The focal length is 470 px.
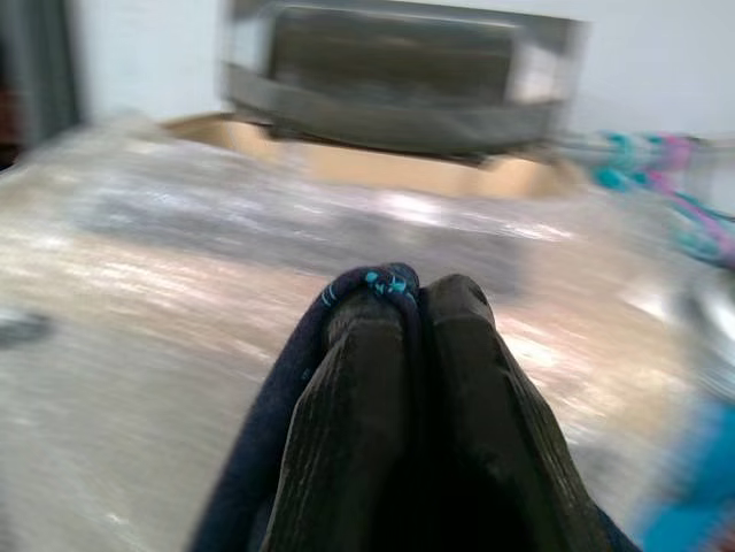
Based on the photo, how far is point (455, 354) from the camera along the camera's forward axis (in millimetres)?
67

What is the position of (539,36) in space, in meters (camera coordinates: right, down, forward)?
(0.184, -0.252, 0.498)

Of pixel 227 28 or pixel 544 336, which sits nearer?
pixel 544 336

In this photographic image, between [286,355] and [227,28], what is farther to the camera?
[227,28]

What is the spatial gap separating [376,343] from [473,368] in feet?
0.047

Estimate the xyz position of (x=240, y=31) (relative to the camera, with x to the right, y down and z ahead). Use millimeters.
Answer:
(-144, -270, 523)

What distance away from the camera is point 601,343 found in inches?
9.18

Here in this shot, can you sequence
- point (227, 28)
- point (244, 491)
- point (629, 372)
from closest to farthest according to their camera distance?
point (244, 491) → point (629, 372) → point (227, 28)

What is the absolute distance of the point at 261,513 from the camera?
6.6 cm

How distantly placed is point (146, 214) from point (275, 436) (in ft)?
0.782

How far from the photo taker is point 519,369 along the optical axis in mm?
69

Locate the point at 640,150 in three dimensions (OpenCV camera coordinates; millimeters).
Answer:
(341, -151, 579)

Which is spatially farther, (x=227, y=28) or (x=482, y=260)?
(x=227, y=28)

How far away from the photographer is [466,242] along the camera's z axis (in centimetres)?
26.4

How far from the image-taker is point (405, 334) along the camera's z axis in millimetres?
73

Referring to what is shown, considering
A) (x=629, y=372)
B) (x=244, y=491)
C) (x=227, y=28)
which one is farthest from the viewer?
(x=227, y=28)

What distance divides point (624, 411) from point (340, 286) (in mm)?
194

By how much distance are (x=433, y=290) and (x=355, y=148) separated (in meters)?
0.472

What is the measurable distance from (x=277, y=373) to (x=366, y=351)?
0.078ft

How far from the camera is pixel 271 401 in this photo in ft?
0.252

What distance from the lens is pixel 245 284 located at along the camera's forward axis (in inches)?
9.82

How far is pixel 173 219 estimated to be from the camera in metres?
0.270

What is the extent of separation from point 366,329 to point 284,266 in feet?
0.616
